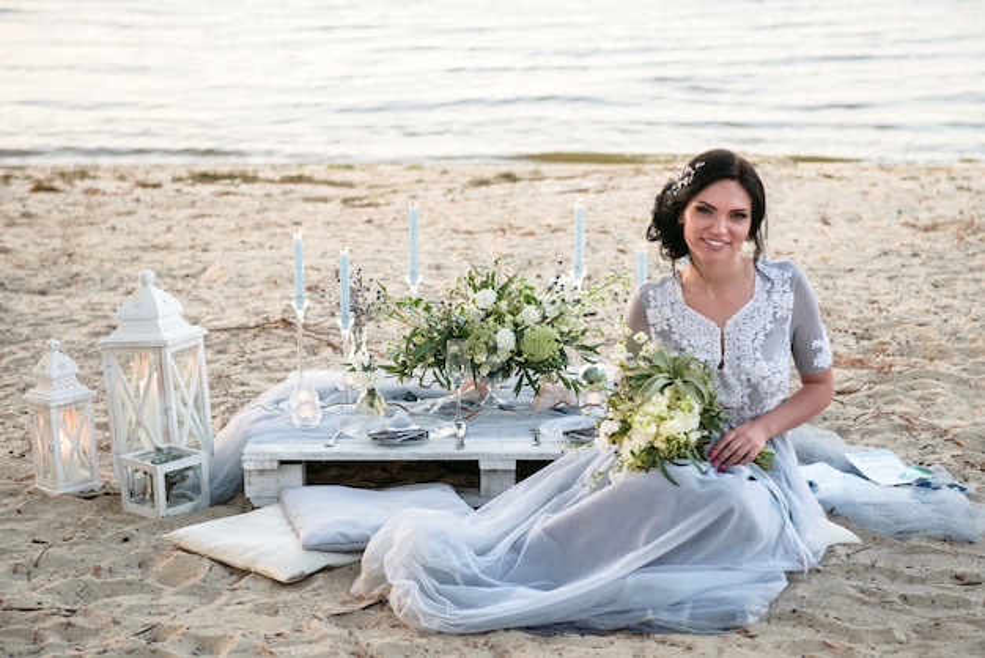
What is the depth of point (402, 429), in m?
5.12
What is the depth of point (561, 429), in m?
5.27
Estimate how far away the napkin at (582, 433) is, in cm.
514.8
